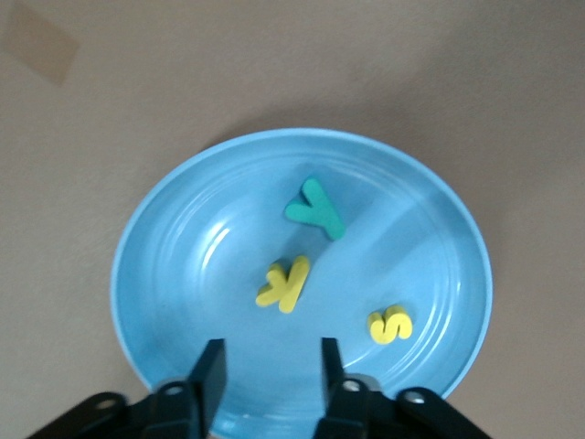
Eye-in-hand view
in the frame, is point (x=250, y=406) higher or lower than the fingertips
lower
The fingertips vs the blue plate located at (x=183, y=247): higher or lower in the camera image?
lower
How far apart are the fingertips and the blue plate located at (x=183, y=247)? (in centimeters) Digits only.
7.5
